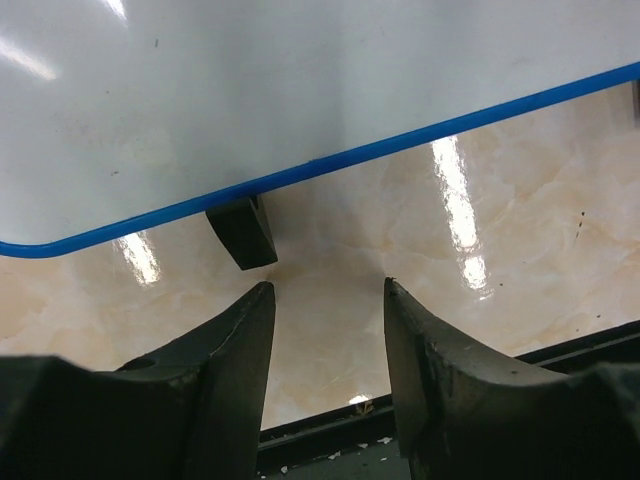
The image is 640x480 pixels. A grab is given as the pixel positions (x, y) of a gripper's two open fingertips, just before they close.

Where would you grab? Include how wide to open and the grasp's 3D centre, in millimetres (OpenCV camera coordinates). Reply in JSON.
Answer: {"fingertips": [[200, 242], [301, 211]], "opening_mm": 38, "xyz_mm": [-26, -5, 138]}

